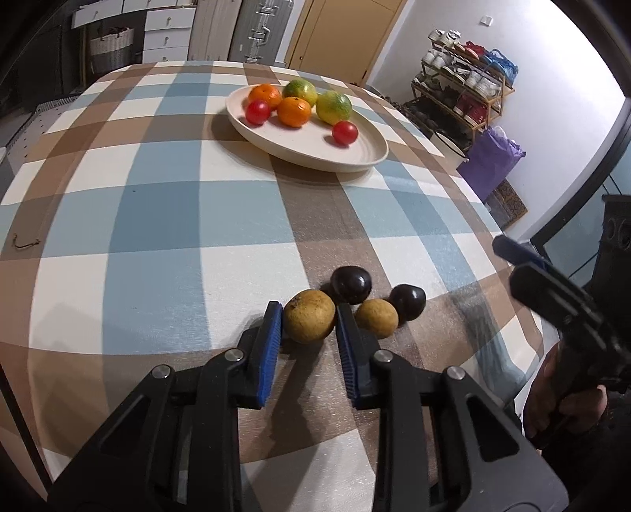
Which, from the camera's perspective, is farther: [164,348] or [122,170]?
[122,170]

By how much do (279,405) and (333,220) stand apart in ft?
0.478

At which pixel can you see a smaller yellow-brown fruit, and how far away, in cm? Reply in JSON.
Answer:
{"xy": [376, 318], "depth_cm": 13.4}

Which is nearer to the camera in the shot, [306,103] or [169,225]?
[169,225]

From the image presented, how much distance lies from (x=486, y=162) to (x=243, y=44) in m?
1.779

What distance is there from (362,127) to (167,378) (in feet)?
1.155

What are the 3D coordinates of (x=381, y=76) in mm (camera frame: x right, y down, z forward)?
(801, -1887, 2122)

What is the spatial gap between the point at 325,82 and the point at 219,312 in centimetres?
55.4

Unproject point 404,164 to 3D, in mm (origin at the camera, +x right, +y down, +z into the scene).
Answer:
(140, -121, 322)

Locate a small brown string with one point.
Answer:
(26, 245)

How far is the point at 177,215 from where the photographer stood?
15.6cm

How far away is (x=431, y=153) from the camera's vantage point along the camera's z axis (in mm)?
410

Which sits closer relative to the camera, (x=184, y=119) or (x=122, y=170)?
(x=122, y=170)

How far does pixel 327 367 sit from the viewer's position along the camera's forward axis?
0.129 meters

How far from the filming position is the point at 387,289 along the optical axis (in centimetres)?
17.7

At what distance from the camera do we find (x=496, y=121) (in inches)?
44.12

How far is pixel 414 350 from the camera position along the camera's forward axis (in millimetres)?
152

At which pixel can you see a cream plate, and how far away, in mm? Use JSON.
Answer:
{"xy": [355, 152], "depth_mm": 281}

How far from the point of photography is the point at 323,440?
101mm

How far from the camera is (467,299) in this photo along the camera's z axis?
20.2cm

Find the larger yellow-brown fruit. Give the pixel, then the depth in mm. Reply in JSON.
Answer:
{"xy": [310, 321], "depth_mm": 114}

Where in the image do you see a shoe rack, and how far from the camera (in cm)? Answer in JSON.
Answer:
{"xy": [465, 95], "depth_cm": 111.2}
